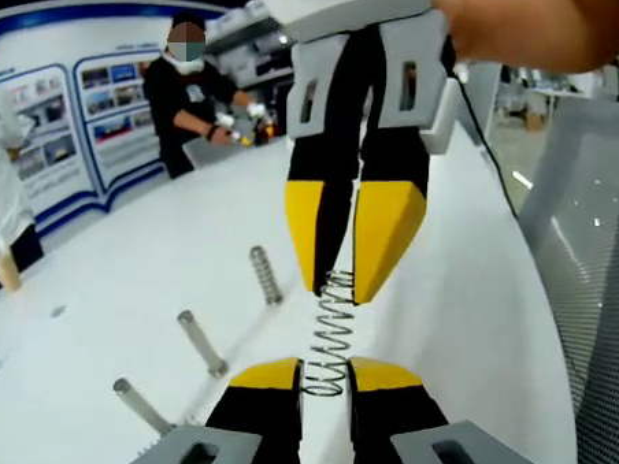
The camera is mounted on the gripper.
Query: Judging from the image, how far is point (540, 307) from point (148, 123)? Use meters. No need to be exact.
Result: 2.77 meters
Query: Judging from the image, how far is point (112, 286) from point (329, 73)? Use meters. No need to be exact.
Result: 0.43 meters
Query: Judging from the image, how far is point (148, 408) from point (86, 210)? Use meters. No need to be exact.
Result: 2.27 meters
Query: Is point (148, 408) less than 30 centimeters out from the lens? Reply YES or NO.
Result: YES
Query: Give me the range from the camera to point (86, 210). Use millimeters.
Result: 1729 millimeters
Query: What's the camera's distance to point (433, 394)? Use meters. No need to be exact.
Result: 0.15 meters
